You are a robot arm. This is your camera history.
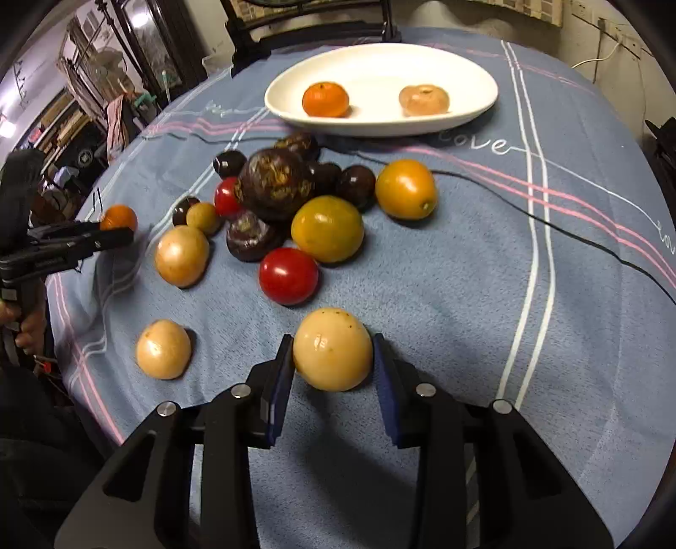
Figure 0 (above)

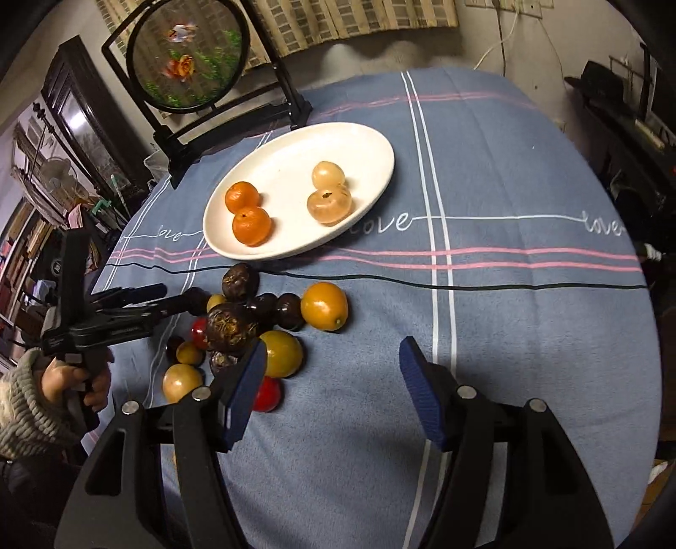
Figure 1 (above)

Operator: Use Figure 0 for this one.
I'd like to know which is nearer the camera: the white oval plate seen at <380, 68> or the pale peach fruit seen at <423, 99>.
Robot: The pale peach fruit.
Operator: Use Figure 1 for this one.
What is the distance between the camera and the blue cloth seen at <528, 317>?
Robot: Its depth is about 15.2cm.
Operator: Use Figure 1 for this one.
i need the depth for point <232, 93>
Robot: It's about 95.0cm away.
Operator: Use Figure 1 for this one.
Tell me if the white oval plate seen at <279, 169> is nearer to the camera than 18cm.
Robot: no
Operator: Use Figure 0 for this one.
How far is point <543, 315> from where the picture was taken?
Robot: I'd say 10.5cm.
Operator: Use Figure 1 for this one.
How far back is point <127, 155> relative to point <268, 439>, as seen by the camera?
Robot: Point <127, 155> is farther by 91.4cm.
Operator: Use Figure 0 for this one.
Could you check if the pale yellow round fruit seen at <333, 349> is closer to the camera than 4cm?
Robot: no
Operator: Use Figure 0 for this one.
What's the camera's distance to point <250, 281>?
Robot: Roughly 16.1cm.
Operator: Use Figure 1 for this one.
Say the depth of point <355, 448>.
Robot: That's 15.4cm.
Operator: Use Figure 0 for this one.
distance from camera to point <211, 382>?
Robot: Maybe 13.5cm.
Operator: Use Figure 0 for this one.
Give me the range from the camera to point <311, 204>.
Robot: I'd estimate 14.1cm.
